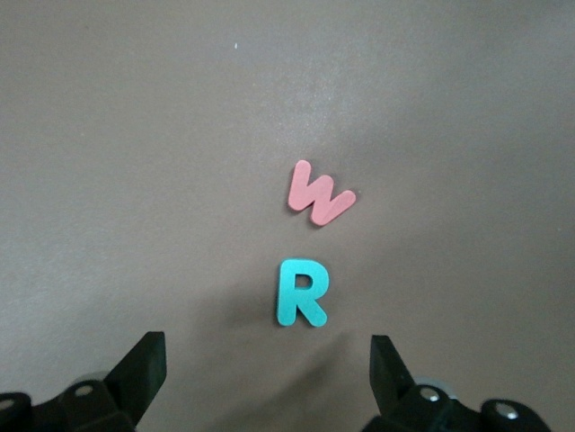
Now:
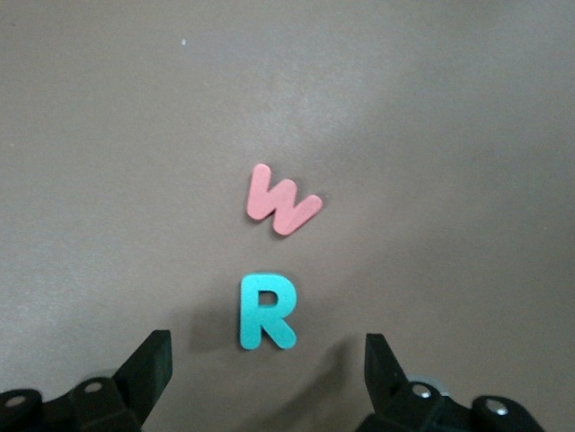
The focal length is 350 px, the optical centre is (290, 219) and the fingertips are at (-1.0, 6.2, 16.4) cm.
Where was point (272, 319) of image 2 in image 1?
[306, 300]
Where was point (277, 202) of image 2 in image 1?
[315, 195]
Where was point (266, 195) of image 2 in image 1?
[306, 189]
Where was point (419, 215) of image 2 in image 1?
[442, 212]
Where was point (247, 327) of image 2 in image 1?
[284, 306]
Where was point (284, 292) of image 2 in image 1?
[318, 277]
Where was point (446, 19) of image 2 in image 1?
[478, 30]
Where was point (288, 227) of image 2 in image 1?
[325, 218]
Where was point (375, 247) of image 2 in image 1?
[401, 240]
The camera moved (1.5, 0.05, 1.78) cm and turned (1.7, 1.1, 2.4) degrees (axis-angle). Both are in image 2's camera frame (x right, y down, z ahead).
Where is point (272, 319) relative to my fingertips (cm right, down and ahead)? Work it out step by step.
In image 1: (306, 300)
Lens distortion: small
With the camera's turn undone = (306, 300) rotated by (-1.7, -1.1, -2.4) degrees = (303, 310)
Shift in x = 303 - 272 = 31 px
Pixels from centre = 303 - 290 = 13 px
Depth = (focal length · move right - pixels from centre · move ahead) / shift = (350 · 1.5 - 13 · 1.78) / 31 = (525 - 23.14) / 31 = 501.86 / 31 = 16.2 cm
Right of the camera = (x - centre x) · depth / focal length = (272 - 290) · 16.2 / 350 = -0.8 cm
Down from the camera = (y - centre y) · depth / focal length = (319 - 219) · 16.2 / 350 = 4.6 cm
Offset = (right, down, depth) - fingertips = (-0.8, 4.6, 16.2) - (-1.0, 6.2, 16.4) = (0.2, -1.6, -0.2) cm
Would closing now pinch that exact spot? maybe
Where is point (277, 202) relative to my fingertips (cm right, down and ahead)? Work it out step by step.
In image 1: (315, 195)
Lens distortion: small
With the camera's turn undone = (315, 195) rotated by (-1.7, -1.1, -2.4) degrees = (307, 205)
Shift in x = 307 - 277 = 30 px
Pixels from centre = 307 - 290 = 17 px
Depth = (focal length · move right - pixels from centre · move ahead) / shift = (350 · 1.5 - 17 · 1.78) / 30 = (525 - 30.26) / 30 = 494.74 / 30 = 16.5 cm
Right of the camera = (x - centre x) · depth / focal length = (277 - 290) · 16.5 / 350 = -0.6 cm
Down from the camera = (y - centre y) · depth / focal length = (202 - 219) · 16.5 / 350 = -0.8 cm
Offset = (right, down, depth) - fingertips = (-0.6, -0.8, 16.5) - (-1.0, 6.2, 16.4) = (0.4, -7.0, 0.1) cm
Would closing now pinch that exact spot? no
